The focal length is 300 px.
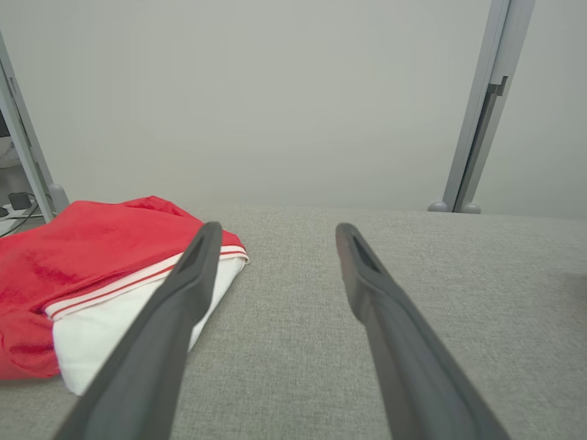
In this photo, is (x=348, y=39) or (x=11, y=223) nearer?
(x=348, y=39)

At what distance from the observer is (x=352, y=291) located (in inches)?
3.42

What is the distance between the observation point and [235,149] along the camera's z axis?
25.64 inches

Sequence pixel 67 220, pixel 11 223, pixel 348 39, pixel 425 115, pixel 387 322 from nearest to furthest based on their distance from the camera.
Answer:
pixel 387 322 → pixel 67 220 → pixel 348 39 → pixel 425 115 → pixel 11 223

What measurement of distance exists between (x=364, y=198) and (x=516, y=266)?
412mm

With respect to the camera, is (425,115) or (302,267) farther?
(425,115)

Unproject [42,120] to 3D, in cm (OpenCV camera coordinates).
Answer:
(-59.5, -23.5, 67.3)

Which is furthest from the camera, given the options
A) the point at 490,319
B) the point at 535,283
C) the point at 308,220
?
the point at 308,220

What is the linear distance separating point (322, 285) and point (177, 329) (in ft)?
0.640

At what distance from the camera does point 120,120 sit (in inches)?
25.57

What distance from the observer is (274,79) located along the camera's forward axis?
0.570m

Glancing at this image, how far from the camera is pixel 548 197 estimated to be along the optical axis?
62.4 cm

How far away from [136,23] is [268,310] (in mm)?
614

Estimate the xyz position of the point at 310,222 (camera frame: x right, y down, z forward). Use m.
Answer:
(0.021, 0.003, 0.360)

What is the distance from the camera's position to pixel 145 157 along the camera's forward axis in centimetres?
68.9

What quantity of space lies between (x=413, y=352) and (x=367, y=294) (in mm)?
18

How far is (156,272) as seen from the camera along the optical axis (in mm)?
232

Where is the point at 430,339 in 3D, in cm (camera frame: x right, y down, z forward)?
(3.0, 2.6, 6.6)

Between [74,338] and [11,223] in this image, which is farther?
[11,223]

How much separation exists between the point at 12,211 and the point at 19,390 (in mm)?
1257

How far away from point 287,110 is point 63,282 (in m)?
0.486

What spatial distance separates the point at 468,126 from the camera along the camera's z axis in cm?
57.6

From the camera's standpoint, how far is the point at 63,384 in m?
0.183
